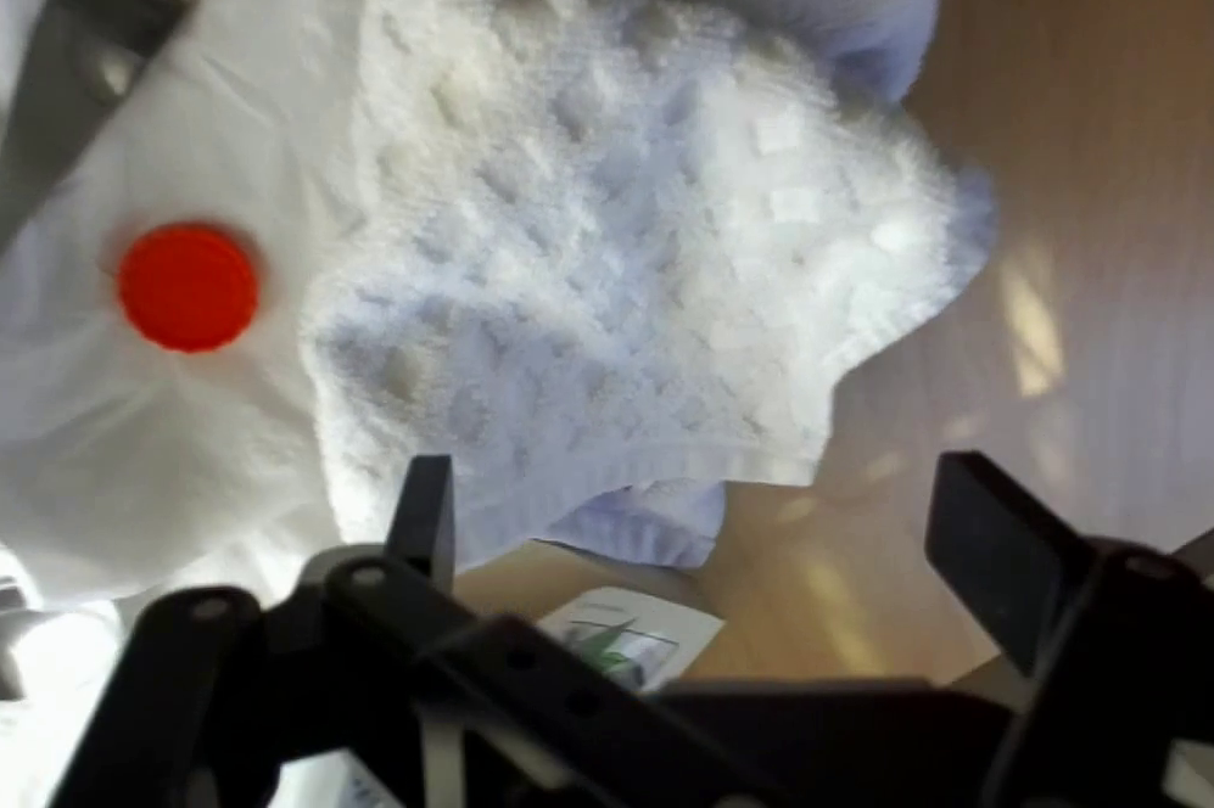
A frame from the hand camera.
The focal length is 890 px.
What's the red disc at (x=188, y=289)'s width? Round it. Don't use digits.
three centimetres
How far does the camera sit from the metal utensil at (x=68, y=102)? Round it. Don't use digits.
twenty centimetres
Taking depth into account, what's the distance between the metal utensil at (x=68, y=102) and the red disc at (x=188, y=289)? Round it. Don't use digits.
five centimetres
